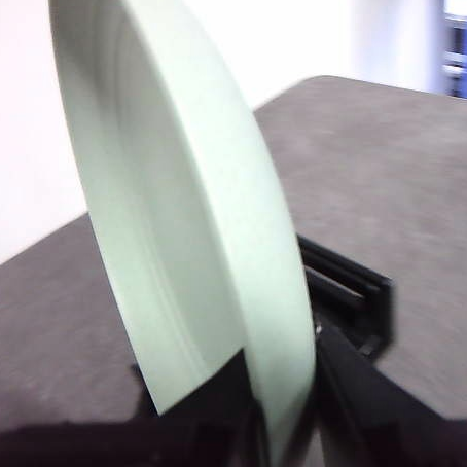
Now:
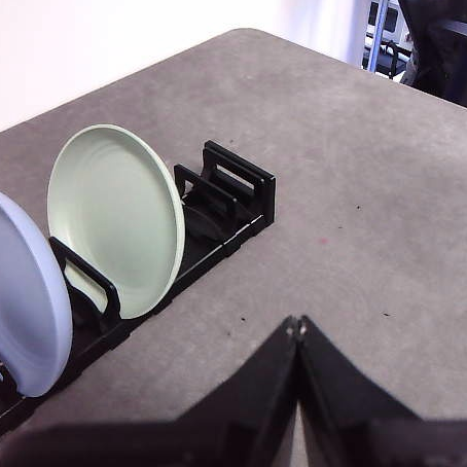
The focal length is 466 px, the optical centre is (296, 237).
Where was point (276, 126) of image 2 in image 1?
[372, 191]
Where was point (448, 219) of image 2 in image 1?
out of view
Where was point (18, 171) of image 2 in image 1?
[50, 295]
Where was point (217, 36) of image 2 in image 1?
[284, 90]
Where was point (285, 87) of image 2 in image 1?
[375, 139]
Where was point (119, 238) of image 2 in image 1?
hidden
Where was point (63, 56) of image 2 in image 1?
hidden
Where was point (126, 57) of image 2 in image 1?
hidden
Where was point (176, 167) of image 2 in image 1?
hidden
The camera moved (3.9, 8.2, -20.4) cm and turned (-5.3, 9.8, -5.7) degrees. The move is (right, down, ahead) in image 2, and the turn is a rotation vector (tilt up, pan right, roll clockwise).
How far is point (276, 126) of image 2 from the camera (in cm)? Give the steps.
Match in image 1: (372, 191)
Lens distortion: small
With the camera's turn undone = (372, 191) rotated by (5.3, -9.8, 5.7) degrees = (298, 152)
Parallax in y = 152 − 126 = 26 px
Pixels from centre = 152 − 237 = -85 px
Depth = (focal length × move down − pixels from centre × move ahead) / parallax = (466 × 8.2 − (-85) × (-20.4)) / 26 = (3821.2 − 1734) / 26 = 2087.2 / 26 = 80.3 cm
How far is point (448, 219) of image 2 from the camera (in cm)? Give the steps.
Match in image 1: out of view, so can't triangulate
Depth by eye ≈ 66.7 cm
